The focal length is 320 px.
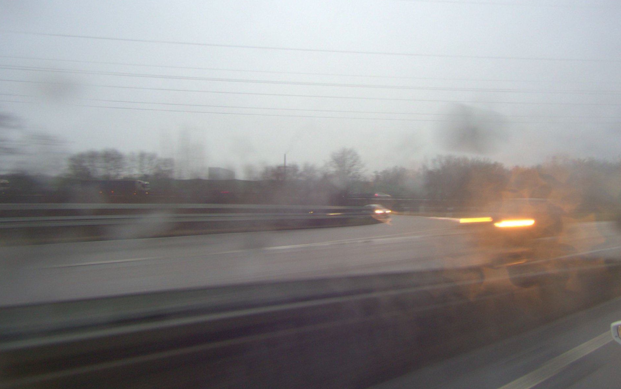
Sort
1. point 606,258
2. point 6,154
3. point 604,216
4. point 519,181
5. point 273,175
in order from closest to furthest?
point 606,258 → point 604,216 → point 6,154 → point 273,175 → point 519,181

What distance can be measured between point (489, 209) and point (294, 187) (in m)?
14.5

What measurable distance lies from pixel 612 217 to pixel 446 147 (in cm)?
588

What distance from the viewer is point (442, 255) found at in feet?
26.4

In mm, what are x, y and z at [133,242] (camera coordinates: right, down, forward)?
(-6487, 1670, 11859)

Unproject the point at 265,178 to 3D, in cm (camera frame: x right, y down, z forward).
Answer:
(-484, -165, 3485)

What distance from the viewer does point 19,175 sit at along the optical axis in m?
12.8

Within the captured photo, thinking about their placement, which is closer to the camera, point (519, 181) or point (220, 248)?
point (220, 248)

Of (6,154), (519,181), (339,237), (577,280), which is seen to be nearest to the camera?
(577,280)

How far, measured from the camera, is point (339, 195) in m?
30.9

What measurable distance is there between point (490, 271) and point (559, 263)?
2129 millimetres

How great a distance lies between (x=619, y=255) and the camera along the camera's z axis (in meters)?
6.84

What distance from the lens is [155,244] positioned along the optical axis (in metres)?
12.3

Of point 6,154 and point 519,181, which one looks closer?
point 6,154

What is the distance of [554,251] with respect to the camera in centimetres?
700

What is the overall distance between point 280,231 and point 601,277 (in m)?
12.3

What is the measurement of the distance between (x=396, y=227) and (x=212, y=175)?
35.0ft

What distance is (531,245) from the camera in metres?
10.7

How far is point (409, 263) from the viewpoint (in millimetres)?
7155

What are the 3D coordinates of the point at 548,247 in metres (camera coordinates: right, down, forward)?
(5.22, 1.12, 7.02)

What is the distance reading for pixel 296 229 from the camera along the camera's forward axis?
1612 centimetres

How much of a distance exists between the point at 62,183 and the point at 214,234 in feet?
23.7

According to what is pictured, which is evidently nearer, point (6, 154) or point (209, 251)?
point (209, 251)
